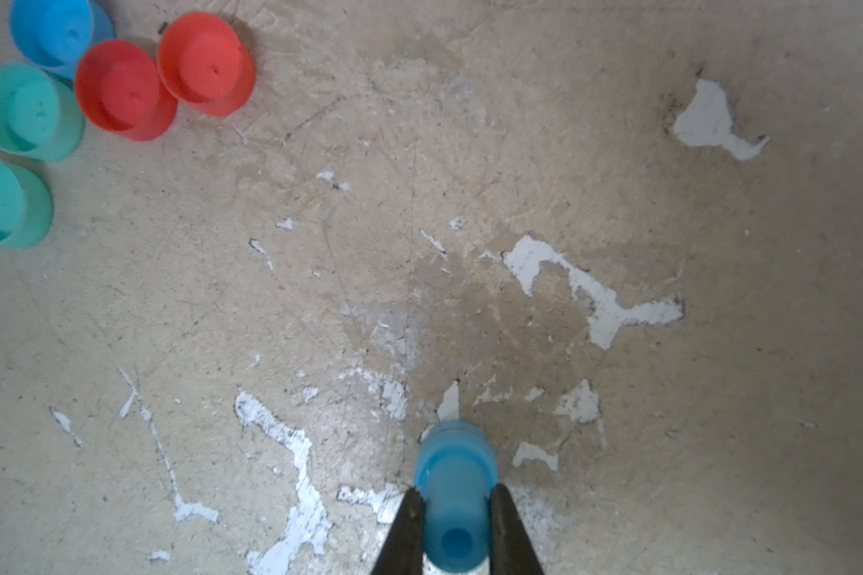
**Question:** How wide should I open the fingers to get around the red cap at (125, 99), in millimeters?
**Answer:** 26 mm

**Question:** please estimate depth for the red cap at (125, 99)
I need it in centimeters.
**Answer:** 11.3 cm

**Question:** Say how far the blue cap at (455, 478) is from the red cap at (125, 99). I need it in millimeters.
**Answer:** 151 mm

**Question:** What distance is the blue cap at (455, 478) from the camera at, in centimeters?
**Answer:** 9.1 cm

